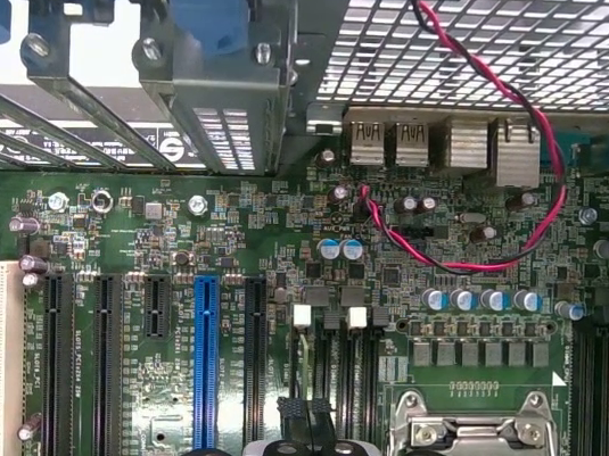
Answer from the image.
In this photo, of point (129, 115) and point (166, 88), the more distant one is point (129, 115).
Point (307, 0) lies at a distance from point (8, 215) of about 161 millimeters.
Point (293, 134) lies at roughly 184 millimeters from the camera.
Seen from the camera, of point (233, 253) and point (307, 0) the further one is point (233, 253).
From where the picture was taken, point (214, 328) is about 182 millimeters away.
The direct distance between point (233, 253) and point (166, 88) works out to 112 millimeters.
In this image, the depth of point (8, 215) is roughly 183 millimeters.
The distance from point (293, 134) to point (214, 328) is 86 millimeters.
